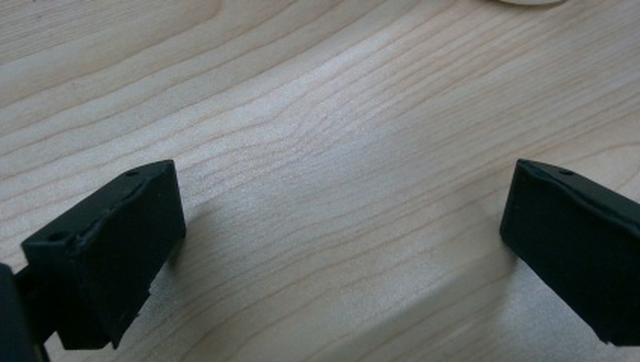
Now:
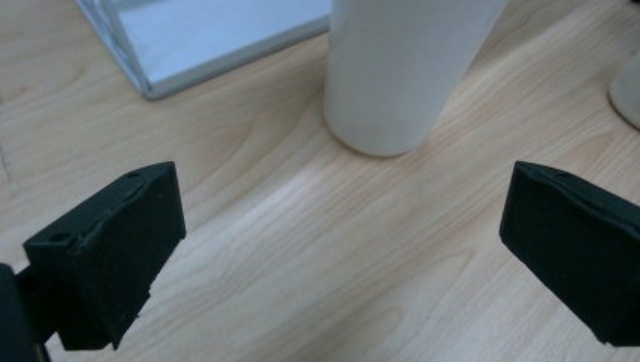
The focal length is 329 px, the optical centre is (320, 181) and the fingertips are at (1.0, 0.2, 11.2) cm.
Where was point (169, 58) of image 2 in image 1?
out of view
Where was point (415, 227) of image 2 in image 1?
[569, 100]
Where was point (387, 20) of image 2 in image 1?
out of view
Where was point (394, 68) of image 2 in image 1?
out of view
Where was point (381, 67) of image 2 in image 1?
out of view
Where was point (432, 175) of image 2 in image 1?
[597, 37]
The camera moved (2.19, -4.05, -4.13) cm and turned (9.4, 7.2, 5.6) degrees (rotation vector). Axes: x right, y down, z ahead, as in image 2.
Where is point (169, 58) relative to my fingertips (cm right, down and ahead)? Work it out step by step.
Match in image 1: out of view, so can't triangulate
Depth ≈ 20.8 cm
Right of the camera = (x - centre x) × depth / focal length = (169 - 320) × 20.8 / 329 = -9.5 cm
Down from the camera = (y - centre y) × depth / focal length = (58 - 181) × 20.8 / 329 = -7.8 cm
Offset = (right, down, depth) - fingertips = (-9.5, -7.8, 20.8) - (1.0, 0.2, 11.2) = (-10.5, -8.0, 9.6) cm
If I closed now, would that point be between the fingertips? no
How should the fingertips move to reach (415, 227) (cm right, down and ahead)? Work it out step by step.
Match in image 1: (569, 100)
Lens distortion: small
Without the rotation = (569, 100) rotated by (-9.4, -7.2, -5.6) degrees = (498, 140)
Disparity in y = 140 - 227 = -87 px
Pixels from centre = 140 - 181 = -41 px
Depth = (focal length × move down - pixels from centre × move ahead) / disparity = (329 × (-4.05) - (-41) × (-4.13)) / (-87) = (-1332.45 - 169.33) / (-87) = -1501.78 / (-87) = 17.3 cm
Right of the camera = (x - centre x) × depth / focal length = (415 - 320) × 17.3 / 329 = 5.0 cm
Down from the camera = (y - centre y) × depth / focal length = (227 - 181) × 17.3 / 329 = 2.4 cm
Offset = (right, down, depth) - fingertips = (5.0, 2.4, 17.3) - (1.0, 0.2, 11.2) = (4.0, 2.2, 6.1) cm
If I closed now, would that point be between the fingertips? no
